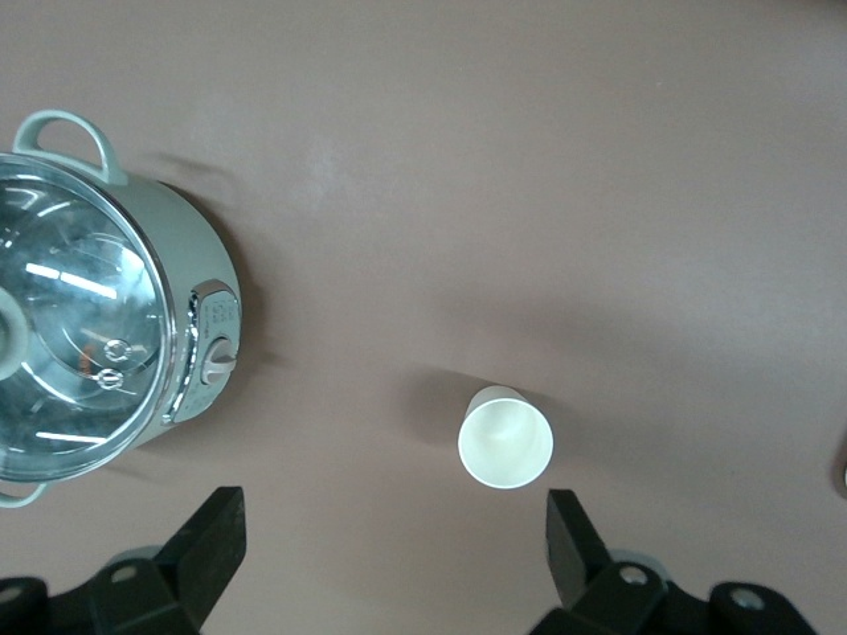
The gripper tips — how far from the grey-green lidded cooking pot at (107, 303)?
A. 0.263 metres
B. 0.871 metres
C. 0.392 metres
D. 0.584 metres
C. 0.392 metres
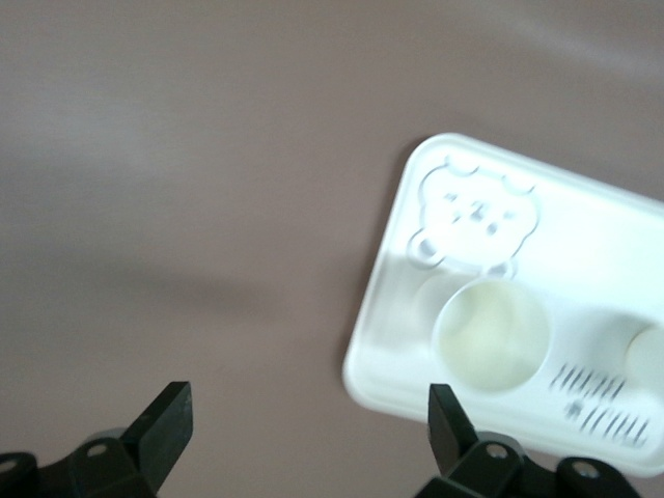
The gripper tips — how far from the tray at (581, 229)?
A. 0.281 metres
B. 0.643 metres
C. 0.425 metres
A. 0.281 metres
